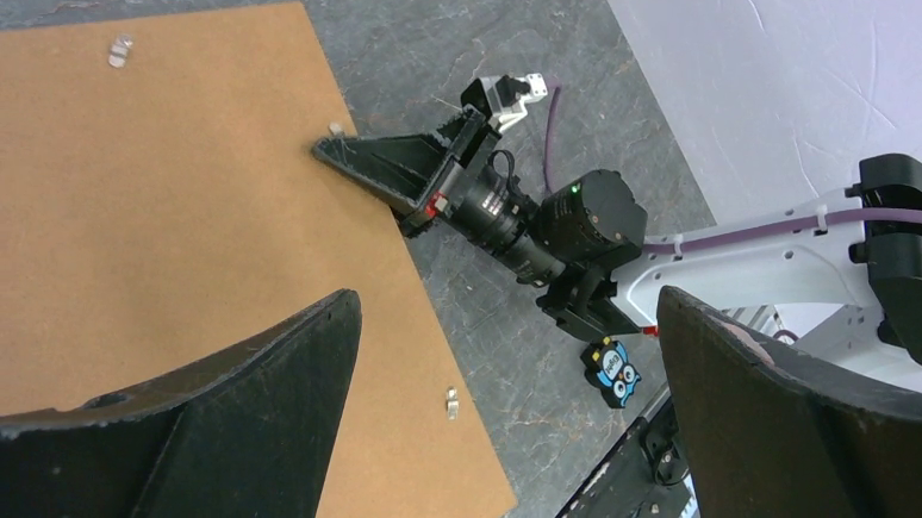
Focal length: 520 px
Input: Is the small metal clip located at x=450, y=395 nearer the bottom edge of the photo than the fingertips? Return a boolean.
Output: True.
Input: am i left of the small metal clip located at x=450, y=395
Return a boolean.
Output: False
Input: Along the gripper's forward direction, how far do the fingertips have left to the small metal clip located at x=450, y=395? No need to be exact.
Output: 8 centimeters.
